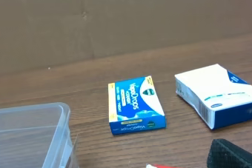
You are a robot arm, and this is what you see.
How much is the width of the blue box at (136, 106)?
Answer: Approximately 78 millimetres.
How far is it from the blue box at (136, 106) over to the white box at (220, 96)?
Answer: Approximately 119 millimetres.
